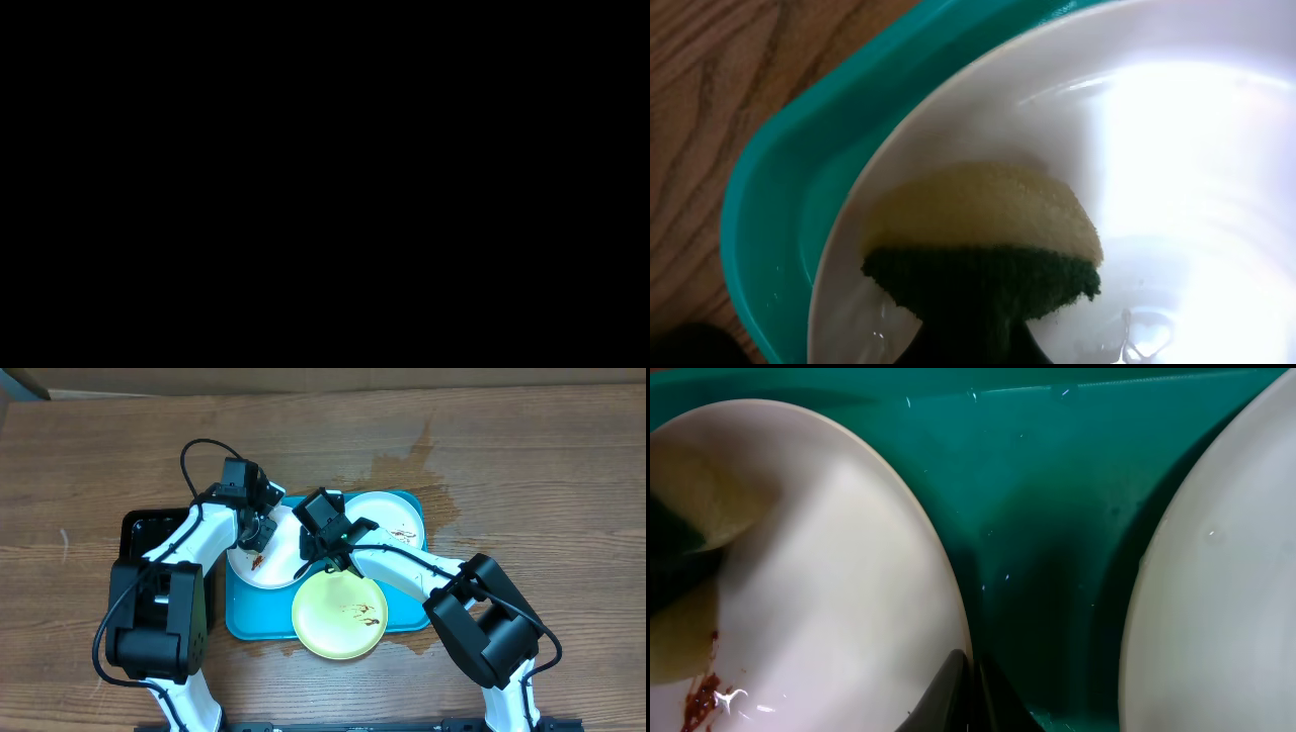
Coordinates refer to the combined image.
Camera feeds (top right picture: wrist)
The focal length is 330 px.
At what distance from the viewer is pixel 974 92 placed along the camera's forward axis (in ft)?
0.250

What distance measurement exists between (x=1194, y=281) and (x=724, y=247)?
13.3cm

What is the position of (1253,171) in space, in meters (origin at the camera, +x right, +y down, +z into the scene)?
(0.069, -0.003, 0.080)

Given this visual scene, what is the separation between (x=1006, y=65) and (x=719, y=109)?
0.325 ft

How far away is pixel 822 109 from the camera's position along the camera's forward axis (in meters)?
0.088

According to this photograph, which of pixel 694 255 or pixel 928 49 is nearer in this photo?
pixel 928 49

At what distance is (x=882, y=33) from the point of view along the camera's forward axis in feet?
0.282

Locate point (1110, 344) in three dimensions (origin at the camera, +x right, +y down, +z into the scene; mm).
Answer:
(39, 46, 93)

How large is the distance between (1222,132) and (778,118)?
0.115 m

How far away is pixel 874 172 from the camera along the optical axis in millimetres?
79

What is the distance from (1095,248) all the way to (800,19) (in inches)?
4.31

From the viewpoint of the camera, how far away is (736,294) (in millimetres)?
97

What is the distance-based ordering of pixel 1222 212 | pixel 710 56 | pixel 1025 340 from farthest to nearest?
pixel 710 56 > pixel 1222 212 > pixel 1025 340

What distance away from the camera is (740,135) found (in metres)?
0.109

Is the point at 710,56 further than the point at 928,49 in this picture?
Yes

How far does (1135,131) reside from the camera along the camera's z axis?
0.263 ft

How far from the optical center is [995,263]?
0.064 meters
